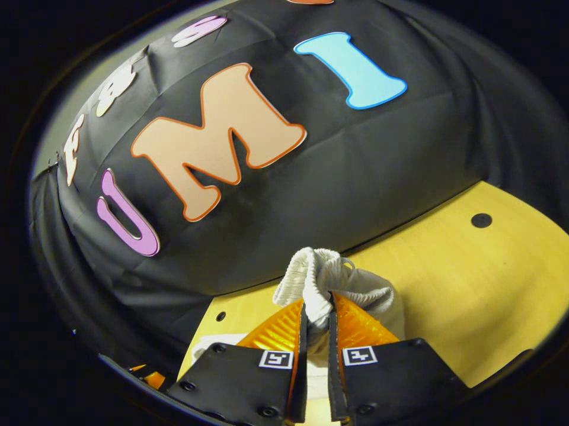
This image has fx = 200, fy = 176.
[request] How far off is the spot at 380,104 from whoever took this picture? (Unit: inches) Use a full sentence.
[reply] The z-distance from the camera to the spot at 380,104 is 12.2 inches.
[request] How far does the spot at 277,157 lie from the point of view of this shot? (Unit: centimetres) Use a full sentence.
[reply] The range from the camera to the spot at 277,157 is 37.3 centimetres.
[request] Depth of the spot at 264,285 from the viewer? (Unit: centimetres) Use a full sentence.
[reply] The camera is separated from the spot at 264,285 by 54.4 centimetres.
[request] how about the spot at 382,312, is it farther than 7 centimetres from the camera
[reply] Yes.
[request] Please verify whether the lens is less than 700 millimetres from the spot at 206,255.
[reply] Yes.
